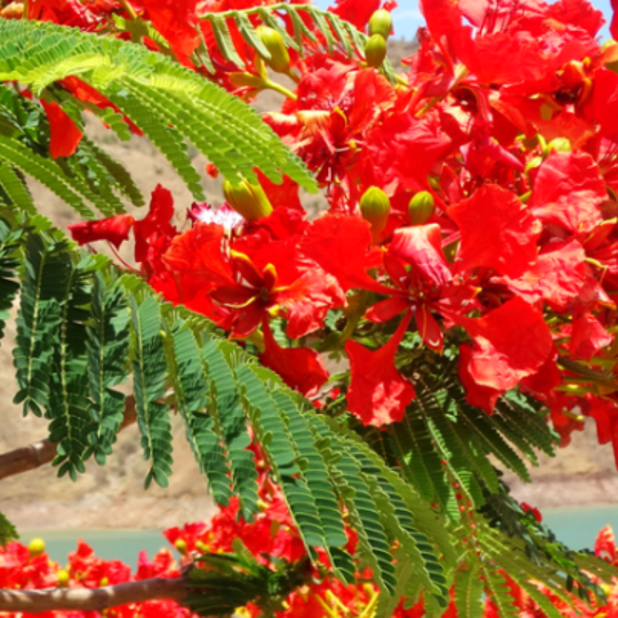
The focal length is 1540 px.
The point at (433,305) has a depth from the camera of 61.2 cm.
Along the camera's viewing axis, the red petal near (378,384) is 63.0 cm out.
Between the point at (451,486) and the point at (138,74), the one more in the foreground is the point at (138,74).
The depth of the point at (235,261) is 64.6 cm.
